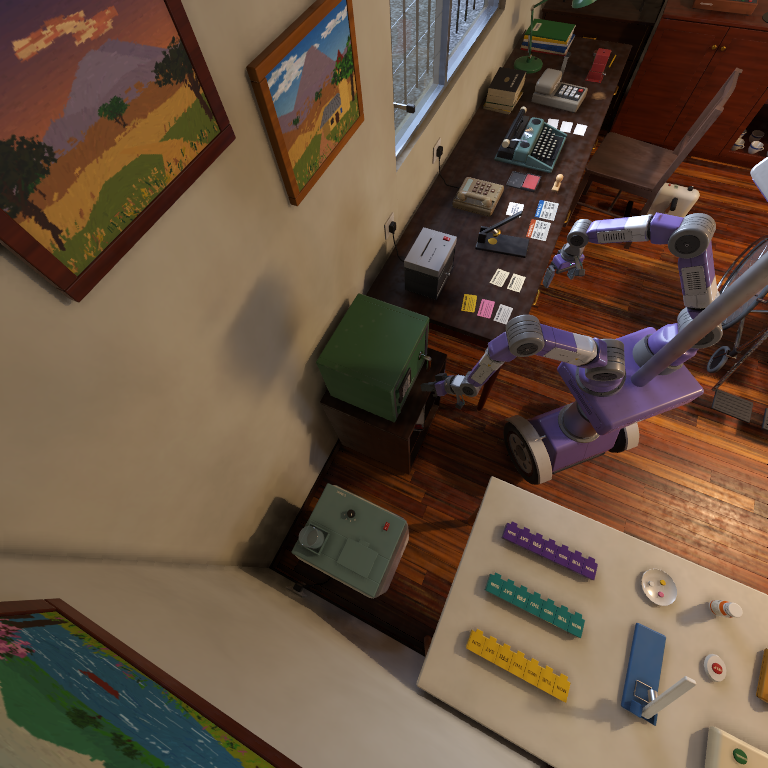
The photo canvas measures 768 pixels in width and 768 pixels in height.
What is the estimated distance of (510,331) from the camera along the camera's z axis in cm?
113.0

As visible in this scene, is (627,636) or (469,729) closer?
(469,729)

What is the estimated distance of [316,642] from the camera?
1.115 m

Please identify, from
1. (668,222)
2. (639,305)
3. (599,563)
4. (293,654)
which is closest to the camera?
(293,654)

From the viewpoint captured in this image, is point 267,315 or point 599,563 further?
point 599,563

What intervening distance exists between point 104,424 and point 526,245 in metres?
1.722

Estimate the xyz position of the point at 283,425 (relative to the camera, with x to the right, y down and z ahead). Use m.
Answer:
(-0.385, 0.159, 1.512)

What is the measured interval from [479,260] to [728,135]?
2.678m

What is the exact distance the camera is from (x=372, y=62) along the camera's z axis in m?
1.168

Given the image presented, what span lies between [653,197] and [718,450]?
4.998 ft

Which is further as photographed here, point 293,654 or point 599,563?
point 599,563

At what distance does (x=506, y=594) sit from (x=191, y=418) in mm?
1035

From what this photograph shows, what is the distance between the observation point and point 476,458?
2185mm

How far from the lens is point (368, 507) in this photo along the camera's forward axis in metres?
1.497

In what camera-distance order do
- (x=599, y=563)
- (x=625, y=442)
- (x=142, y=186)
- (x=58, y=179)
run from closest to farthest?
1. (x=58, y=179)
2. (x=142, y=186)
3. (x=599, y=563)
4. (x=625, y=442)

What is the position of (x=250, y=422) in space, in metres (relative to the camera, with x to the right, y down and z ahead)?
(-0.433, 0.125, 1.281)

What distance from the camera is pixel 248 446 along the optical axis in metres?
1.326

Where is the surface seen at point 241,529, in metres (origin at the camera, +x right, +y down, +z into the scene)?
(-0.544, 0.555, 1.509)

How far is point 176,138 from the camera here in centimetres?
67.5

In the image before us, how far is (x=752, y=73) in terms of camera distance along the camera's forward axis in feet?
8.452

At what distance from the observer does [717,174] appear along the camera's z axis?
3013 mm

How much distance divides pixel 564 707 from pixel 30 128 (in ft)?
5.377

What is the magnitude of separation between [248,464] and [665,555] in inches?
54.22
